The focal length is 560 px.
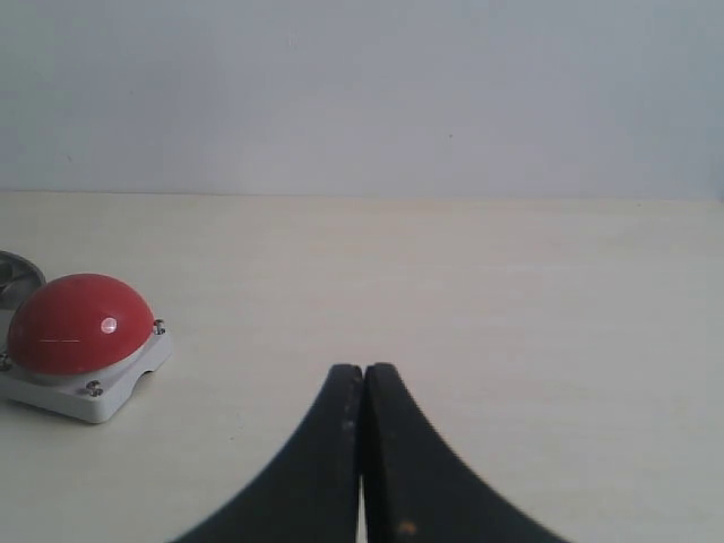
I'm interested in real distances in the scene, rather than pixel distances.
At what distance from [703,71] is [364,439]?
0.680 meters

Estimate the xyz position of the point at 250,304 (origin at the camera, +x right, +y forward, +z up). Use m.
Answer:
(-0.097, 0.492, -0.050)

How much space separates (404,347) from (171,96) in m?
0.393

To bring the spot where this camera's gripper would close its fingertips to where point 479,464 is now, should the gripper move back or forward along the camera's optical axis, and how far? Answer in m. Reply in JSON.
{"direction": "forward", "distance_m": 0.230}

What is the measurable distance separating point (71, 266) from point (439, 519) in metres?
0.554

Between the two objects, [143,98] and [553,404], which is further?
[143,98]

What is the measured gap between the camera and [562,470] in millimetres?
347

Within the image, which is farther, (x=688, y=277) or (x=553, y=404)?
(x=688, y=277)

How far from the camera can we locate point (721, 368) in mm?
434

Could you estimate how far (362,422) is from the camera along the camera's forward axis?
3.85 inches

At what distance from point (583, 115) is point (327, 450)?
65.1 cm

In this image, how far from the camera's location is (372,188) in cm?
70.0

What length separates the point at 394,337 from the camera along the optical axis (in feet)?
1.497

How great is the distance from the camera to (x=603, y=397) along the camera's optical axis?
0.402m

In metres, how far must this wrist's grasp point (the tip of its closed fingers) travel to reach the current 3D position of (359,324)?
0.352

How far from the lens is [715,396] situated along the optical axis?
1.336 feet

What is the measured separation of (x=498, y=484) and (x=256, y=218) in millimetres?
405

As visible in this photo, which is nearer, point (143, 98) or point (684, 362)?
point (684, 362)

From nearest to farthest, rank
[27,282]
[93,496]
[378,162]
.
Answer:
[93,496] → [27,282] → [378,162]

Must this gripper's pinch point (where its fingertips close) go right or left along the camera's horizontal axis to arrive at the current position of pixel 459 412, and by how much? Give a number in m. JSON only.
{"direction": "right", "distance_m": 0.067}

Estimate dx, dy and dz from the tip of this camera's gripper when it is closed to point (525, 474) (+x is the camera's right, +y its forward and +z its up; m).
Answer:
(0.099, 0.223, -0.105)

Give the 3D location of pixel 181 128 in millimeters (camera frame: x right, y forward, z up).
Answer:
(-208, 650, 139)

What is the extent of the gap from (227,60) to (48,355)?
376 mm

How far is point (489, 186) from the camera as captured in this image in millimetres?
701

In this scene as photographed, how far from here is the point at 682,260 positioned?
0.578 meters

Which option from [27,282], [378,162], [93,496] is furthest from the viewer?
[378,162]

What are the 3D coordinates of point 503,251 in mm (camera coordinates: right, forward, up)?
(151, 586, -4)
